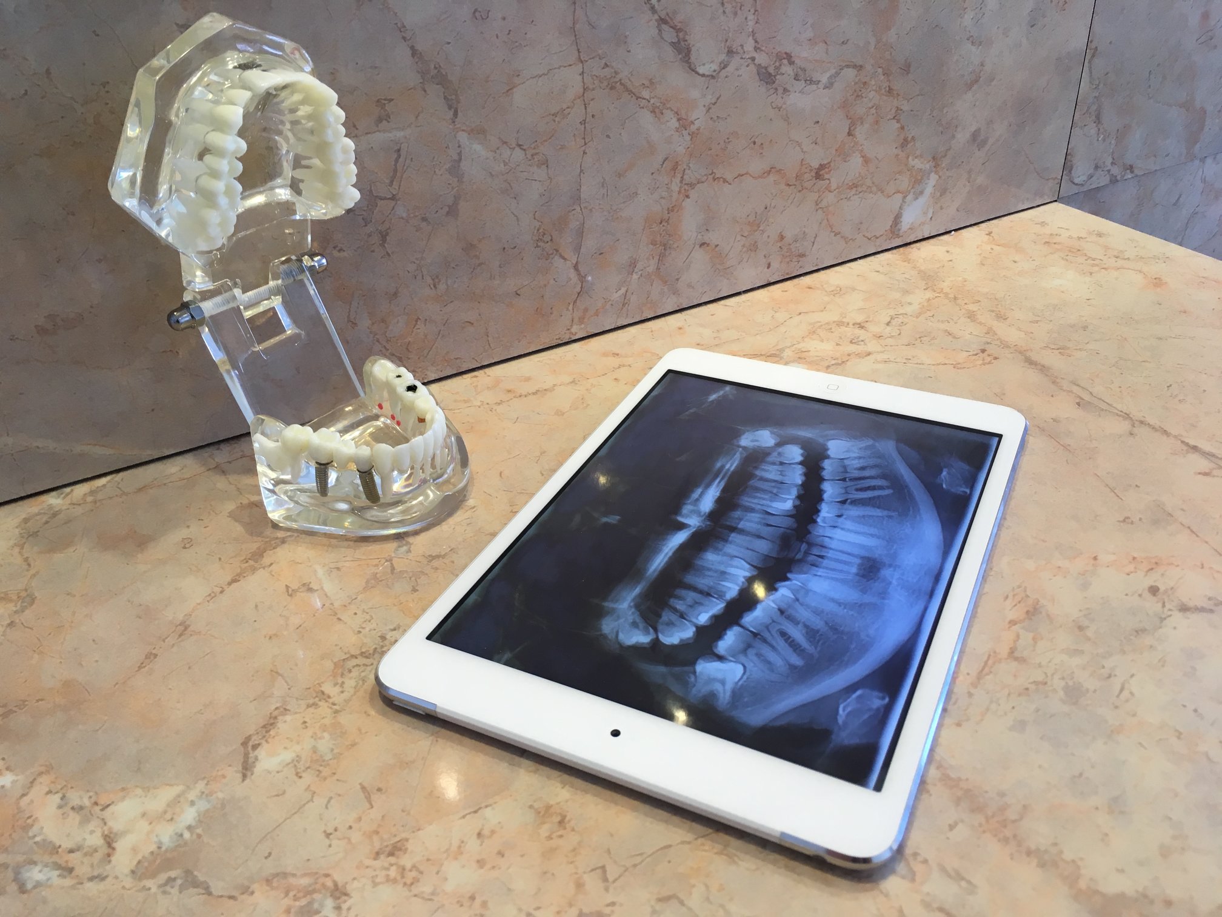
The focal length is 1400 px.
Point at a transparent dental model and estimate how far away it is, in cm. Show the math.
Position in the image: (257, 278)
Edges: (183, 36), (382, 530)
Span in the image = √((382 − 183)² + (530 − 36)²) = 533 px
Actual span ≈ 15.9 cm
Depth = focal length × actual span ÷ span in the image = 1400 × 15.9 ÷ 533 = 41.8 cm
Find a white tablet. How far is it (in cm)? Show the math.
Position in the image: (734, 599)
Edges: (407, 707), (1004, 501)
Span in the image = √((1004 − 407)² + (707 − 501)²) = 632 px
Actual span ≈ 17.4 cm
Depth = focal length × actual span ÷ span in the image = 1400 × 17.4 ÷ 632 = 38.5 cm
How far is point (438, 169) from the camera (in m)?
0.464
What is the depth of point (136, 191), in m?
0.381
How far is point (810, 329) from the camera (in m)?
0.533
